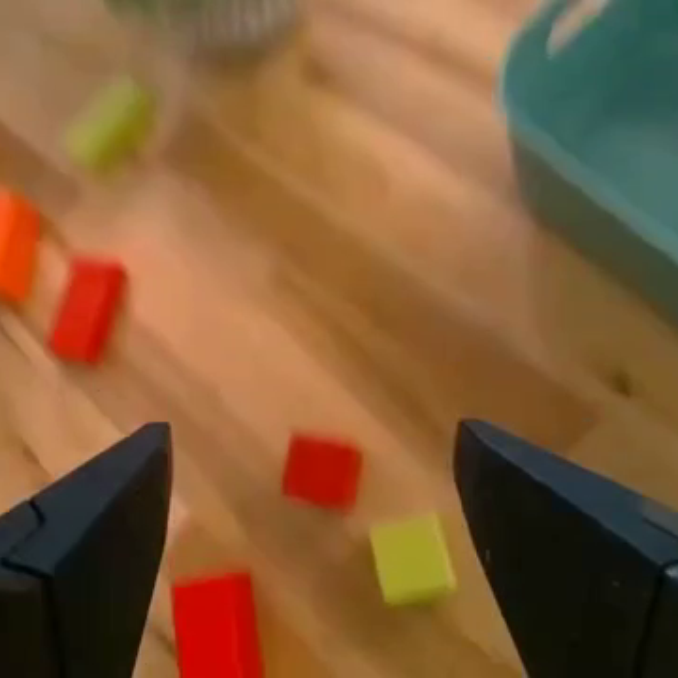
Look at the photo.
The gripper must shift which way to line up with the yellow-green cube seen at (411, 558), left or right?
right
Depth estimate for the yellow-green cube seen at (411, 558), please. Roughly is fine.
~247 mm
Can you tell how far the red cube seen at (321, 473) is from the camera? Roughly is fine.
~268 mm
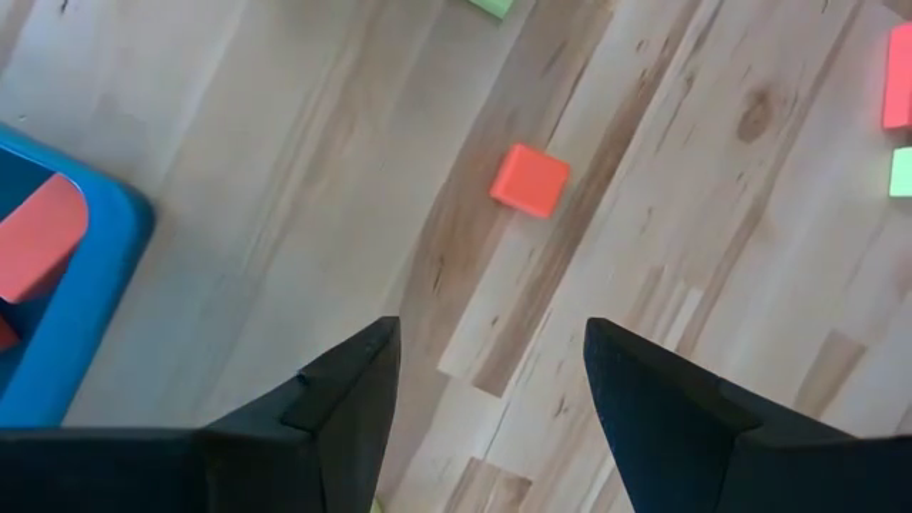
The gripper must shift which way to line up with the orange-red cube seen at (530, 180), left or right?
right
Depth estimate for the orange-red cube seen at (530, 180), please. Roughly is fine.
~240 mm
